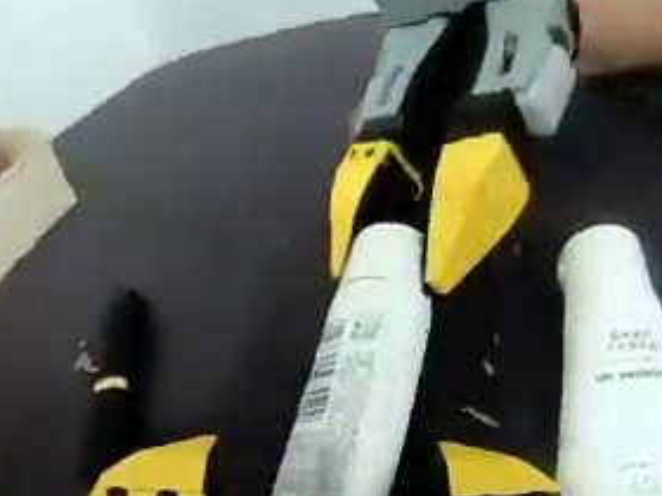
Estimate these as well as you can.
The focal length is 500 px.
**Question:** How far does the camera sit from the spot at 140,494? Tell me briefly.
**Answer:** About 3.2 in from the camera.

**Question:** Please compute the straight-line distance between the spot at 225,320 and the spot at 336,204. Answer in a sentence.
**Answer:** My estimate is 2.6 in.

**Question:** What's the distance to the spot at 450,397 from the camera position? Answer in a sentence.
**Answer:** I'd say 5.5 in.

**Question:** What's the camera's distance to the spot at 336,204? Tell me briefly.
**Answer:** Somewhere near 7.0 in.

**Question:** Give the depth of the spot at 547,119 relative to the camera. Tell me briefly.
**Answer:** 5.9 in, roughly.

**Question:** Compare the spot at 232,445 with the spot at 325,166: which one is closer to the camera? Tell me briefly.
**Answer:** The spot at 232,445.

